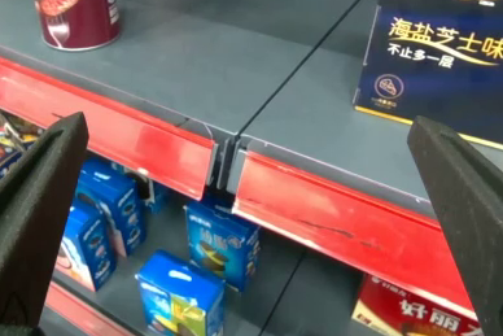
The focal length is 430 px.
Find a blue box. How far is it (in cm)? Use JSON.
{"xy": [180, 291], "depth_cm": 51.0}
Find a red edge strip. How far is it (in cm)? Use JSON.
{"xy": [81, 314], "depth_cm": 64.9}
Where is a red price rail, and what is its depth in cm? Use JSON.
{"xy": [324, 182], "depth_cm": 25.3}
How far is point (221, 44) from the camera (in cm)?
36.8
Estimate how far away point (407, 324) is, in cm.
55.6
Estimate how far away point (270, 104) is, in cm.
30.0
